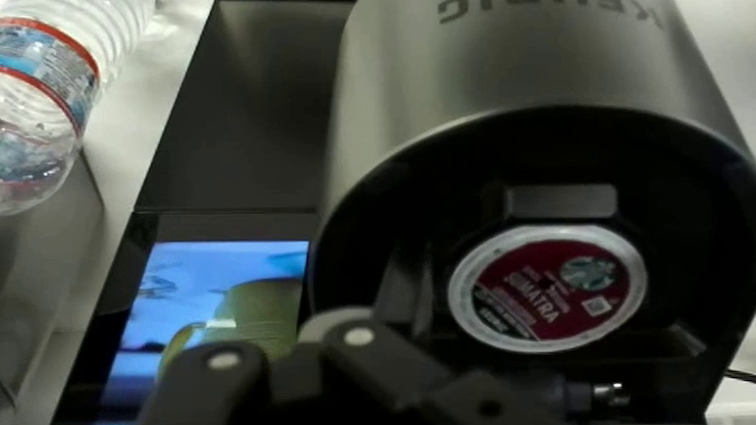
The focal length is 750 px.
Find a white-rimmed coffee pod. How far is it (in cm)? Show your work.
Pixel: (548, 287)
Opposite edges: (446, 289), (646, 289)
Span in the image = 646 - 446 = 200 px
Actual span ≈ 5.1 cm
Depth = focal length · actual span / span in the image = 750 · 5.1 / 200 = 19.1 cm
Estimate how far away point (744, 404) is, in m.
0.66
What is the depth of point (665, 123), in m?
0.16
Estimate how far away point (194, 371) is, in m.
0.10
